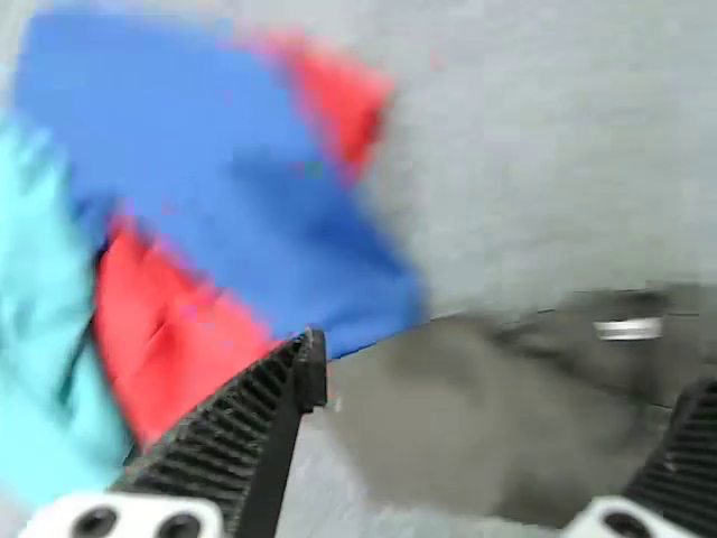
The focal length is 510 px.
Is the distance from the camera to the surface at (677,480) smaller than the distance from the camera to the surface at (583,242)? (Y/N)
Y
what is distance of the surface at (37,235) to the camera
292mm or so.
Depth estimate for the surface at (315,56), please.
Its depth is about 283mm.
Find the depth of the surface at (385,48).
Roughly 284mm.
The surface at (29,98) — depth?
Maybe 293mm.
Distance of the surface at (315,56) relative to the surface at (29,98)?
It comes to 166mm.
